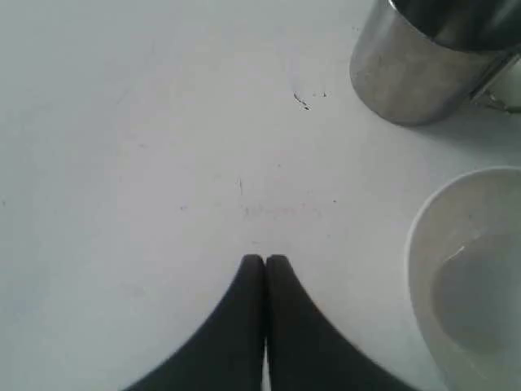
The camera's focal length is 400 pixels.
### What move in the gripper's own frame would carry the fingertips to the mug seen at 422,56? In mm, please. Answer in a sentence.
The gripper-frame move from the fingertips to the mug seen at 422,56 is 78 millimetres right, 58 millimetres up and 105 millimetres forward.

### sideways move needed to align with the white bowl seen at 469,278? In mm, please. Answer in a sentence.
Measured left/right from the fingertips, the white bowl seen at 469,278 sits 114 millimetres right.

